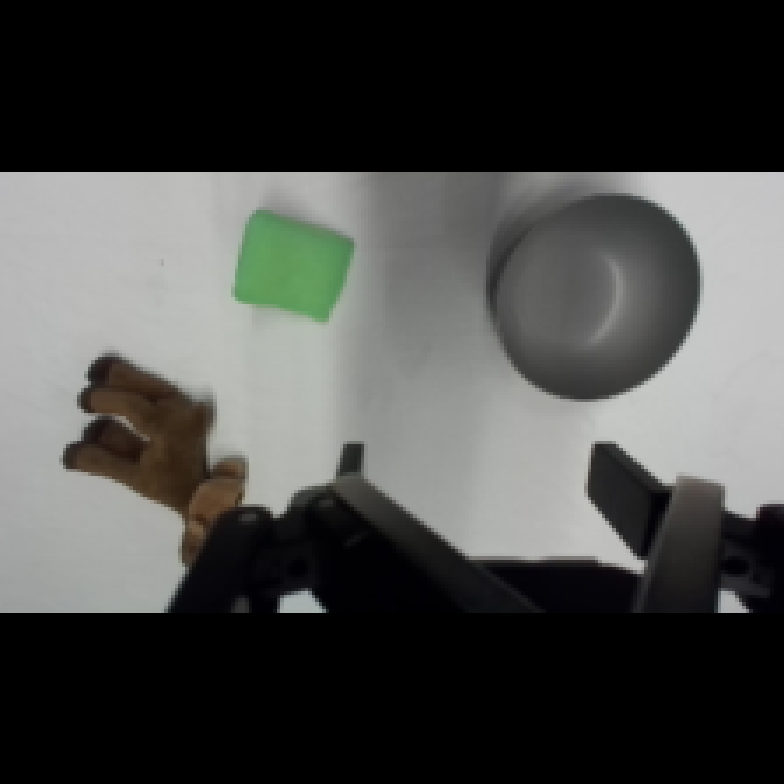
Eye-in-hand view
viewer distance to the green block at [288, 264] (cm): 37.0
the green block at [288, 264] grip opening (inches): 3.6
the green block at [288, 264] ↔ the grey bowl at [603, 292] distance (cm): 30.2
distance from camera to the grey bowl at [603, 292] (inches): 16.4
